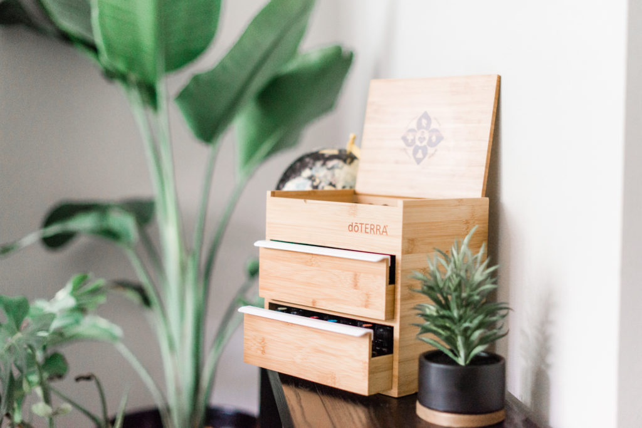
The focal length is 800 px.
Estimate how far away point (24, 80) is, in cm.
163.5
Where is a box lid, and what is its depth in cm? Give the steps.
Position in the image: (427, 136)
Edges: (357, 174), (497, 99)
Span in pixels = √((497 − 357)² + (174 − 99)²) = 159 px
Real span ≈ 21.5 cm
Distance from the camera = focal length × real span ÷ span in pixels = 800 × 21.5 ÷ 159 = 108.2 cm
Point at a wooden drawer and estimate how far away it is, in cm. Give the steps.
Position in the image: (315, 351)
Edges: (244, 328), (392, 375)
Span in pixels = √((392 − 244)² + (375 − 328)²) = 155 px
Real span ≈ 18.8 cm
Distance from the camera = focal length × real span ÷ span in pixels = 800 × 18.8 ÷ 155 = 97.0 cm
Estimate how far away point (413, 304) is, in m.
0.954
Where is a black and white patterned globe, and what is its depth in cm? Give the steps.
Position in the image: (321, 171)
Edges: (278, 180), (358, 163)
Span in pixels = √((358 − 278)² + (180 − 163)²) = 82 px
Real span ≈ 12.4 cm
Distance from the camera = focal length × real span ÷ span in pixels = 800 × 12.4 ÷ 82 = 121.0 cm
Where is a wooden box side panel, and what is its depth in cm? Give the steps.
Position in the image: (415, 255)
Edges: (398, 394), (450, 199)
Span in pixels = √((450 − 398)² + (394 − 199)²) = 202 px
Real span ≈ 24.0 cm
Distance from the camera = focal length × real span ÷ span in pixels = 800 × 24.0 ÷ 202 = 95.0 cm
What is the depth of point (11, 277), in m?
1.654
